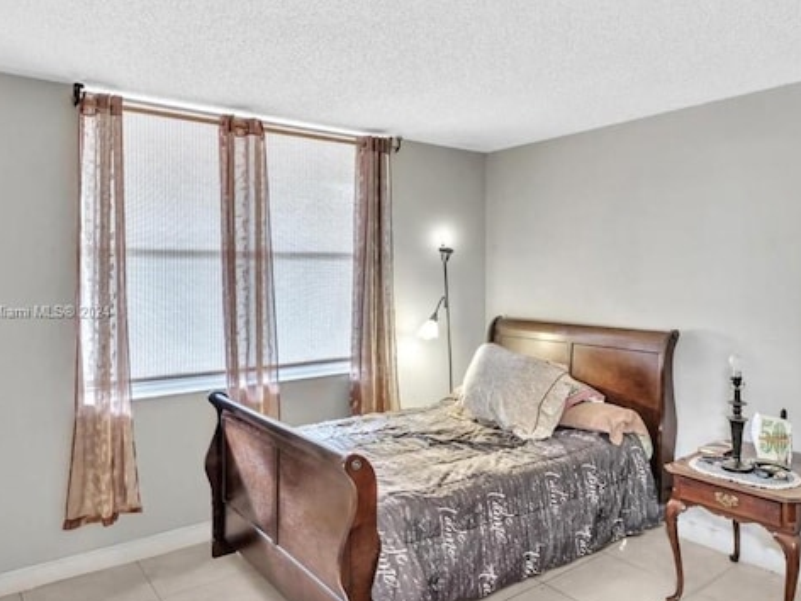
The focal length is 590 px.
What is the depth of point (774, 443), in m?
2.541
